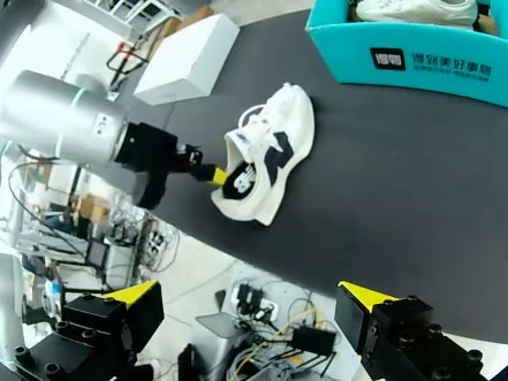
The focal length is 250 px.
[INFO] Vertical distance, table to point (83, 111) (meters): 0.36
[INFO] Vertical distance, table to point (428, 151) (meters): 0.00
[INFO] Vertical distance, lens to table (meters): 0.40
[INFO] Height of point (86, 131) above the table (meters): 0.34
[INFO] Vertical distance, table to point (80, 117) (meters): 0.36
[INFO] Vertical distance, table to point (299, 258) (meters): 0.00
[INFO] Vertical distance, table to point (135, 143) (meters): 0.27
